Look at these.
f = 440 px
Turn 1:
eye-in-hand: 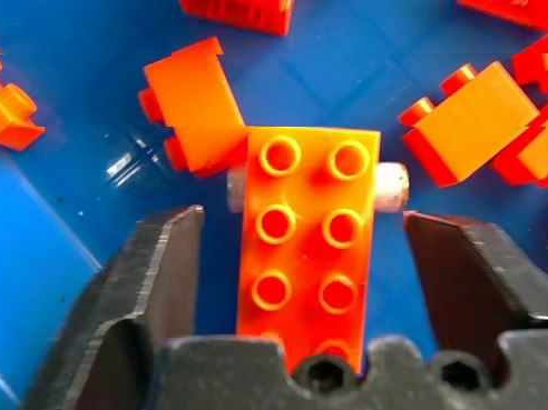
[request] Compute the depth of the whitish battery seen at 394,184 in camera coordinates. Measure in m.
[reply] ~0.113 m
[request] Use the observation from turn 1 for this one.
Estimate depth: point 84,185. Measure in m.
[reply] ~0.136 m
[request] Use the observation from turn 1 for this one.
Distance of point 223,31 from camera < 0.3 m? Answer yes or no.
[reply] Yes
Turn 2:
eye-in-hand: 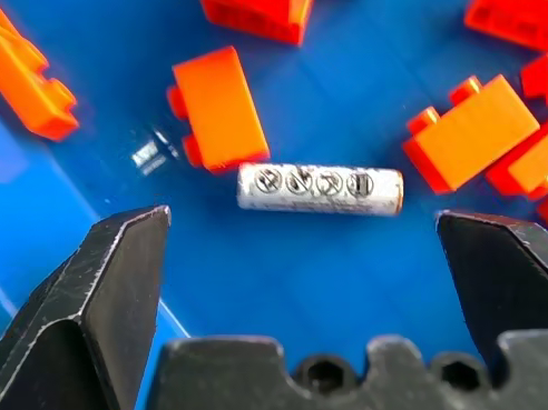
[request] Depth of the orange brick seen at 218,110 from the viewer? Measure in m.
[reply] ~0.148 m
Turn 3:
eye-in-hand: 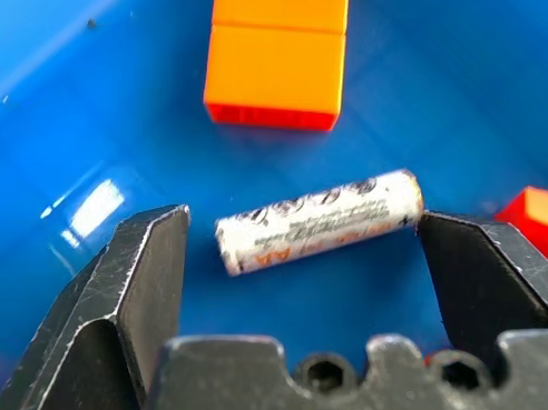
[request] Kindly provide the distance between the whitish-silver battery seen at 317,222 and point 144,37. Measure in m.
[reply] ~0.071 m
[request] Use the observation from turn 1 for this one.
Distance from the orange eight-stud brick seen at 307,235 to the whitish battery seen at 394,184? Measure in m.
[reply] ~0.027 m
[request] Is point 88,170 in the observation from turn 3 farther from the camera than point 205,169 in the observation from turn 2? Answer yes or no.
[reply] No
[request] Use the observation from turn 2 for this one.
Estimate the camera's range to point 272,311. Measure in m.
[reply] ~0.158 m
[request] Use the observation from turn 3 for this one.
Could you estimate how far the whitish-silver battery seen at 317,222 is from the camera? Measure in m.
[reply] ~0.099 m
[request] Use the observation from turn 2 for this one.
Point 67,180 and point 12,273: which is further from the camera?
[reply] Point 67,180
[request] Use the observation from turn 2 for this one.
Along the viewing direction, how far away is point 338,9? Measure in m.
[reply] ~0.167 m
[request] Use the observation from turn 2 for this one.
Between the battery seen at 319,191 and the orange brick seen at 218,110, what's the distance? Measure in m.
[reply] ~0.043 m
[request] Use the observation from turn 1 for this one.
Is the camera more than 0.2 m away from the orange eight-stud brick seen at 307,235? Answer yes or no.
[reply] No
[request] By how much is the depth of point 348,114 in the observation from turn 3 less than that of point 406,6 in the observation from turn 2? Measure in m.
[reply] 0.052 m
